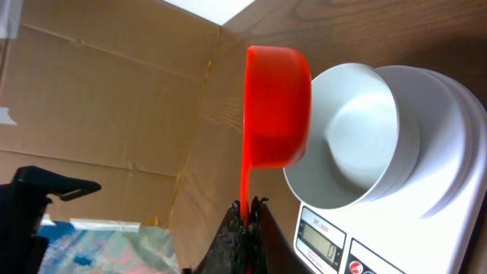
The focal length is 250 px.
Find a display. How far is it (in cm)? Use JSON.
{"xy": [323, 246], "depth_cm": 26.0}
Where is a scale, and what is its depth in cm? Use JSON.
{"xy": [401, 233], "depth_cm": 19.1}
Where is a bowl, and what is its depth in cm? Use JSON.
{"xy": [355, 164], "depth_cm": 22.3}
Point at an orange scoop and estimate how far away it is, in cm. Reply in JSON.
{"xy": [278, 76], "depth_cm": 9.4}
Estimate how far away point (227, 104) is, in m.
0.676
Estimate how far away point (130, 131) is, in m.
0.872
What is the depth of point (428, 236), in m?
0.175
